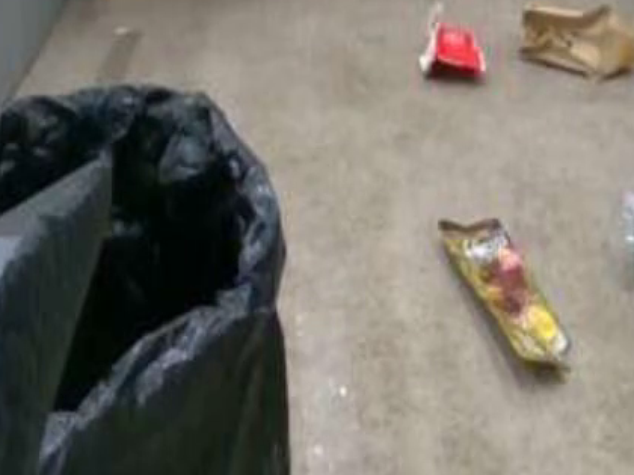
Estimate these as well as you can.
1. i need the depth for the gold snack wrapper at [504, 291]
Close to 734mm.
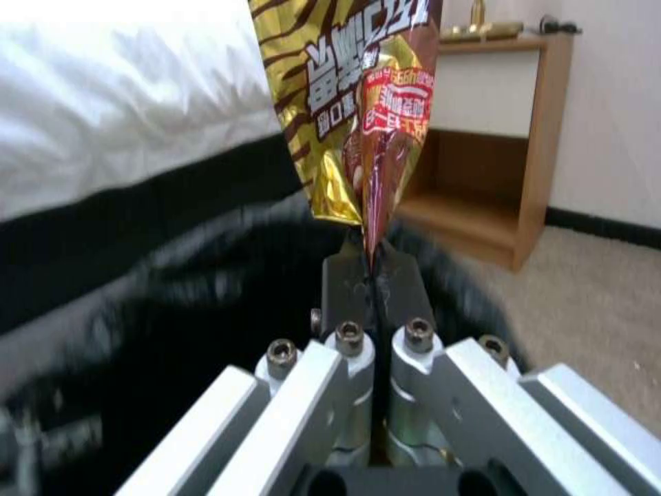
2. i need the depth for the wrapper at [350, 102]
Close to 129mm.
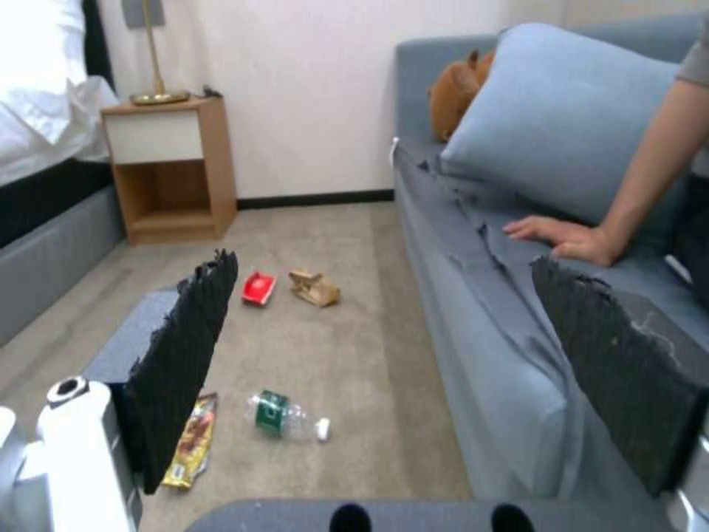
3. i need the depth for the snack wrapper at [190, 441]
Close to 748mm.
